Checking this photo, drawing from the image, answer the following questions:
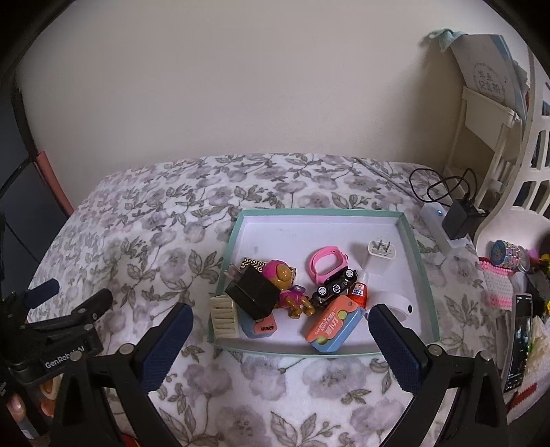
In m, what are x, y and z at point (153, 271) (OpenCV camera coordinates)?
(-0.227, 0.053, 0.331)

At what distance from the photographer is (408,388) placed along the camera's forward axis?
0.058 metres

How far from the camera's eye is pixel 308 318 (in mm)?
259

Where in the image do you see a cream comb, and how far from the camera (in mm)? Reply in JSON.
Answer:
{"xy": [224, 316], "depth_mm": 225}

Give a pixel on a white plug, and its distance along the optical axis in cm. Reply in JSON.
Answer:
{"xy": [381, 251], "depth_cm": 26.3}

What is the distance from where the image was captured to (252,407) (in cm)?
19.0

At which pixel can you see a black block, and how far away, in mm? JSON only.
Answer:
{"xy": [252, 297], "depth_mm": 214}

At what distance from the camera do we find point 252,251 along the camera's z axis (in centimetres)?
33.7

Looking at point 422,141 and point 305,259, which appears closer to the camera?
point 305,259

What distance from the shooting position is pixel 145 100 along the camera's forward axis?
1.581 feet

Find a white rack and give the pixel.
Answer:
(481,144)

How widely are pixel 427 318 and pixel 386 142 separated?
0.483 meters

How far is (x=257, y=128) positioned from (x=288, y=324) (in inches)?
20.22

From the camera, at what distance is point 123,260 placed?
0.355 m

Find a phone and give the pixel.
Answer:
[518,341]

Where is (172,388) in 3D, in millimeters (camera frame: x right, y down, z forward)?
(-140, 192, 204)

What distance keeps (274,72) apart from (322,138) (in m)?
0.230

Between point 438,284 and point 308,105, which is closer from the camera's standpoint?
point 438,284

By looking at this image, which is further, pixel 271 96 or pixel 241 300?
pixel 271 96

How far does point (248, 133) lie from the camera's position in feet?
1.800

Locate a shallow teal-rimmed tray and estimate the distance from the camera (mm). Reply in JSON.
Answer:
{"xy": [418, 272], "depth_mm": 265}

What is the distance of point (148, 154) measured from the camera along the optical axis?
611 mm
